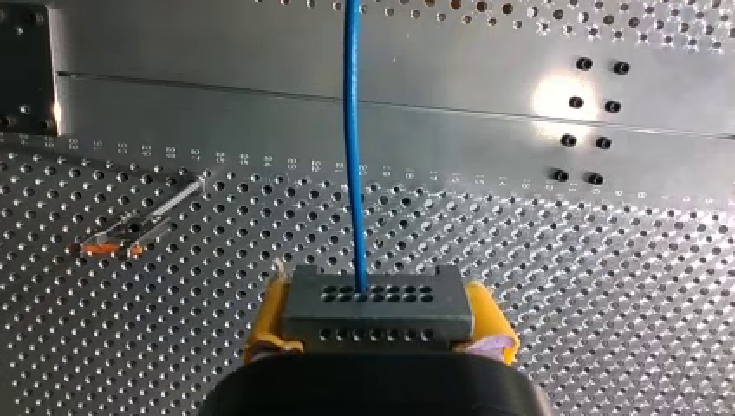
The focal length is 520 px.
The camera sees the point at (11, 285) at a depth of 0.468 meters.
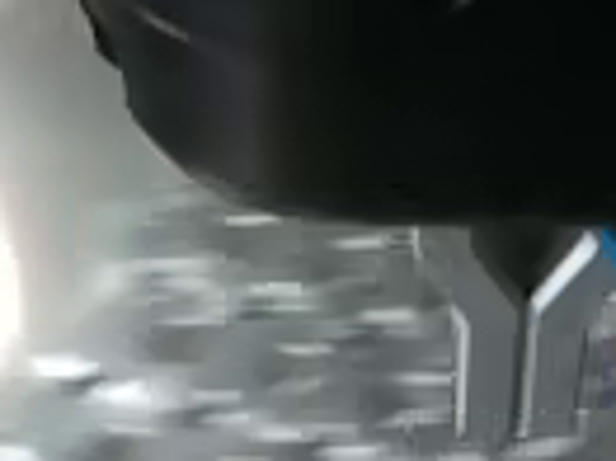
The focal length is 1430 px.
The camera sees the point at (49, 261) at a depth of 0.240 meters.
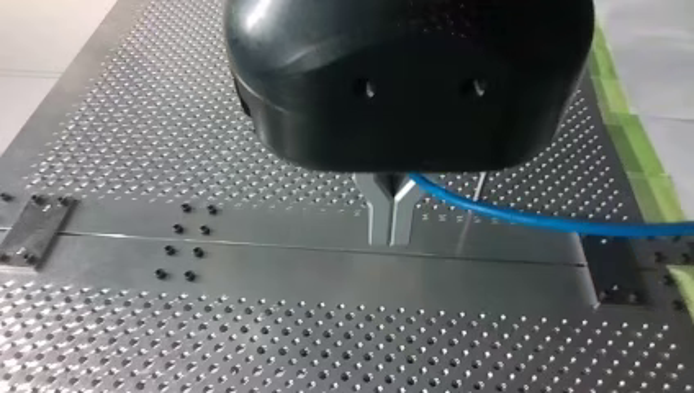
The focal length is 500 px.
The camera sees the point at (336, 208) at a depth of 0.581 meters.
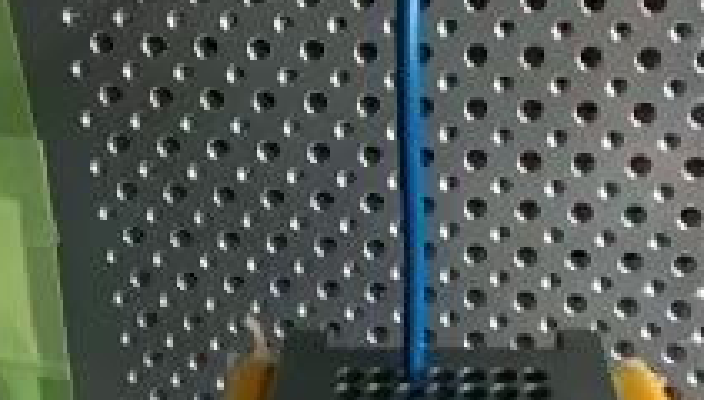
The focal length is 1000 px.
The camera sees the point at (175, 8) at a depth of 0.375 meters.
